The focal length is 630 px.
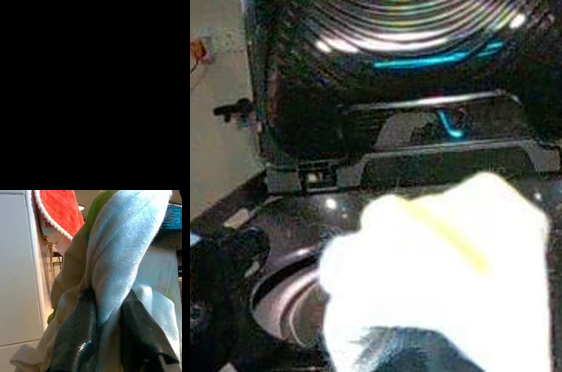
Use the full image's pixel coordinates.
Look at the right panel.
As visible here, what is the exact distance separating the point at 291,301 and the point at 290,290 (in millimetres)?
16

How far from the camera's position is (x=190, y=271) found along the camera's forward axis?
0.529ft

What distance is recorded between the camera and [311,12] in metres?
0.779

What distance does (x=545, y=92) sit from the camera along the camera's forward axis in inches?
28.87

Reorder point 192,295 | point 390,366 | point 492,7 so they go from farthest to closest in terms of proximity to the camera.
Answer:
point 492,7 → point 192,295 → point 390,366

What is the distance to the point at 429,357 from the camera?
6.8 cm

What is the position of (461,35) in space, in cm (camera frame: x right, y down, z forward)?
(10.0, -17.4, 72.5)

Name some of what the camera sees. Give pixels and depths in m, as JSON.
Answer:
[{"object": "white cloth", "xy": [446, 271], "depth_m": 0.072}]

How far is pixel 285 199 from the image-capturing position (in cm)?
86.4

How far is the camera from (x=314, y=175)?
853 millimetres

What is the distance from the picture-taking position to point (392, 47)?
2.456 feet

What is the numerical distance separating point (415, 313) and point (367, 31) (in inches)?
28.02

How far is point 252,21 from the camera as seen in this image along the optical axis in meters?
0.826

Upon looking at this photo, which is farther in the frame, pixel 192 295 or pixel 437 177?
pixel 437 177

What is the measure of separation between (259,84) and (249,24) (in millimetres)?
77

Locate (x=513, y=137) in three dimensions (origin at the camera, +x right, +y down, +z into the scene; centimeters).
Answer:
(17.4, -6.2, 78.4)

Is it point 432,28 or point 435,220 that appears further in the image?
point 432,28
